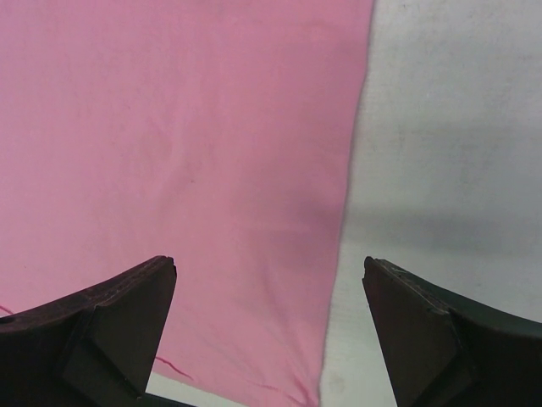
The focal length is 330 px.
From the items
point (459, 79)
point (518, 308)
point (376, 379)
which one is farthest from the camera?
point (376, 379)

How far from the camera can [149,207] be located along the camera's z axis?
0.24 meters

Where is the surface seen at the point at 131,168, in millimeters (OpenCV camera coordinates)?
(-98, -24, 237)

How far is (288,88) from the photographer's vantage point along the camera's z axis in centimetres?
19.3

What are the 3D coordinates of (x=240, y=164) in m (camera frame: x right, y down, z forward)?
(-0.019, -0.024, 0.213)

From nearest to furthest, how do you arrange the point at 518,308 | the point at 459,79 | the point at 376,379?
the point at 459,79 < the point at 518,308 < the point at 376,379

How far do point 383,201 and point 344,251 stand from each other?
3.9 cm

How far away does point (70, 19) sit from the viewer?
21.9cm

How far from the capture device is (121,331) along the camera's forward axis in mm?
93

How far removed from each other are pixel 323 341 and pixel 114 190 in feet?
0.61

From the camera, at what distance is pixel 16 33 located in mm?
233

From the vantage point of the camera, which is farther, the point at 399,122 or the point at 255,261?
the point at 255,261

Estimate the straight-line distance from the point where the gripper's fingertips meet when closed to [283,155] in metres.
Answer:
0.07

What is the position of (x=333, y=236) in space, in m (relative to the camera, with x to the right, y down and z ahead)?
(0.040, 0.021, 0.208)

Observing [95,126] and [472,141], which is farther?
[95,126]

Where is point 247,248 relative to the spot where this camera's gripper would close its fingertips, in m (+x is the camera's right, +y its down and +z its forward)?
(-0.012, 0.013, 0.078)

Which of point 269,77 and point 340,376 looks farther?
point 340,376

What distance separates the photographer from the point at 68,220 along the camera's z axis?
26.6 cm

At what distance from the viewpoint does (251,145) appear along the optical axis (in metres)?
0.21

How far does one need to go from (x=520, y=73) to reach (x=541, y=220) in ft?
0.26

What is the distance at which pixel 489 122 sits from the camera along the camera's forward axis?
6.76 inches

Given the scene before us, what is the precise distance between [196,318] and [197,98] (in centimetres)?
16.1

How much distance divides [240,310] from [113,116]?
16.4 cm

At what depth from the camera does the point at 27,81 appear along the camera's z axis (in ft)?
0.79

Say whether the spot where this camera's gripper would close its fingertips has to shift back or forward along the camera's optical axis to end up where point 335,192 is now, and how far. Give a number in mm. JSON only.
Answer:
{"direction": "forward", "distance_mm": 51}

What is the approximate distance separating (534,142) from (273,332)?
0.639 feet

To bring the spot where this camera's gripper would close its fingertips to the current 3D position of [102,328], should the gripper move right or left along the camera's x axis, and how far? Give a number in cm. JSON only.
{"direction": "left", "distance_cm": 3.9}
